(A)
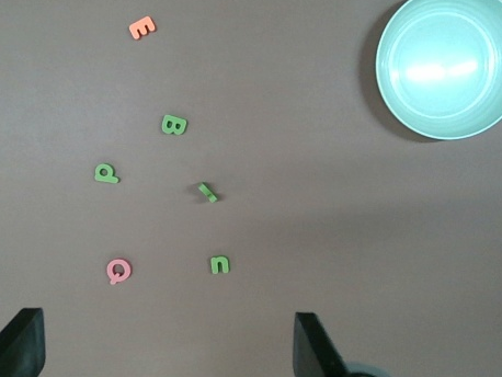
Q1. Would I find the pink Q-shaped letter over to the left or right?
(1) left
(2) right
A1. (1) left

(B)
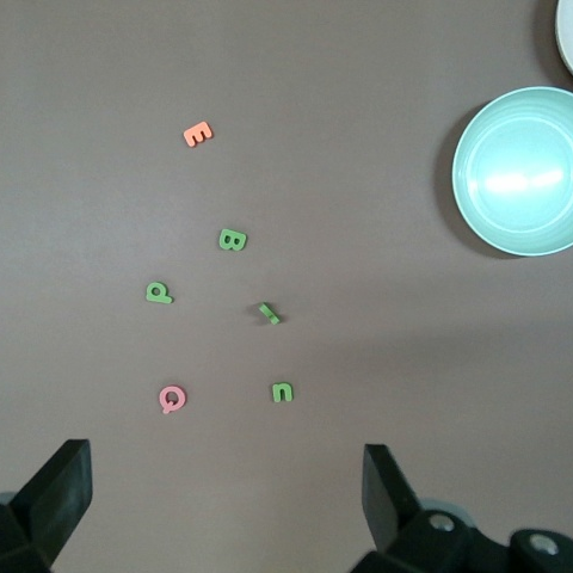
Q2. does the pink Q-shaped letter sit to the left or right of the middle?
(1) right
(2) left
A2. (2) left

